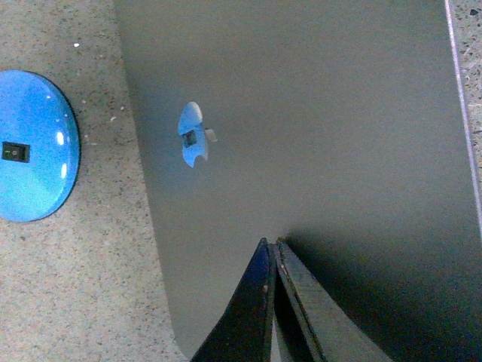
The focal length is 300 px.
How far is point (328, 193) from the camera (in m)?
0.085
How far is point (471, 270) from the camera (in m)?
0.060
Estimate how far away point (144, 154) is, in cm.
23.3
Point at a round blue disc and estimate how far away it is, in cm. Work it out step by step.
Pixel: (34, 147)
Endpoints: (39, 75), (39, 219)
Apparent size = 219 - 75 = 144 px
Real size ~ 12.6 cm
Distance = focal length * real size / apparent size = 300 * 12.6 / 144 = 26.2 cm
